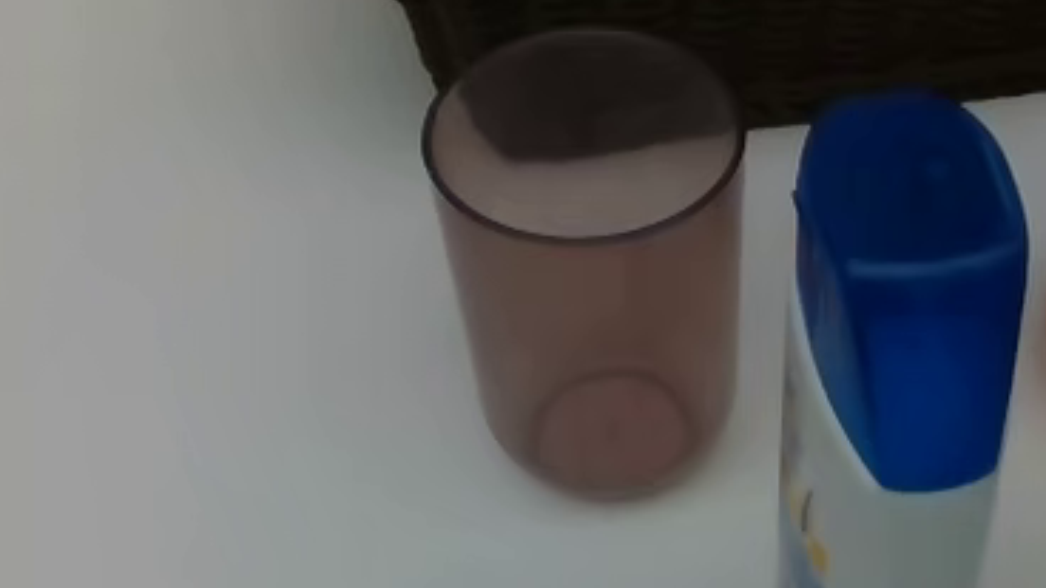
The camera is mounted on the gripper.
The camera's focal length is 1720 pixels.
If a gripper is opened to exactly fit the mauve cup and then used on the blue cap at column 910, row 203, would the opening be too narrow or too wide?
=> Too wide
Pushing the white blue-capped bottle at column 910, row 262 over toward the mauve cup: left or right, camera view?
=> Left
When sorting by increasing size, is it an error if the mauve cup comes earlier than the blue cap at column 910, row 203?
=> Yes
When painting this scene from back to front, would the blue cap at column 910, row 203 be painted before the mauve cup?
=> No
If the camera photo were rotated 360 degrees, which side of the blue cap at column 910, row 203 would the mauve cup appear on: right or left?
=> Left
